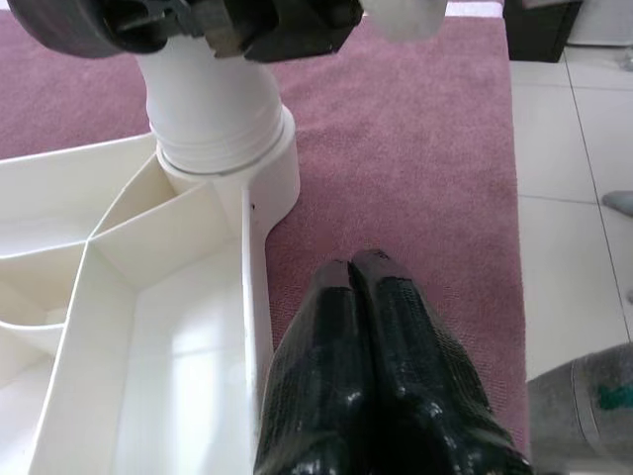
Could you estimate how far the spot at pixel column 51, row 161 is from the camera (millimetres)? It's 213mm away.
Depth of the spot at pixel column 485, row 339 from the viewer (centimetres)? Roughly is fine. 18cm or so.
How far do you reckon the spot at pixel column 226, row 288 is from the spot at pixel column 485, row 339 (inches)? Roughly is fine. Roughly 5in in a straight line.
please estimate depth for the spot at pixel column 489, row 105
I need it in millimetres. That's 283mm.
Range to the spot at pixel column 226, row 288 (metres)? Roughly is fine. 0.20m.
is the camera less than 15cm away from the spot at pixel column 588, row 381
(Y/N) N
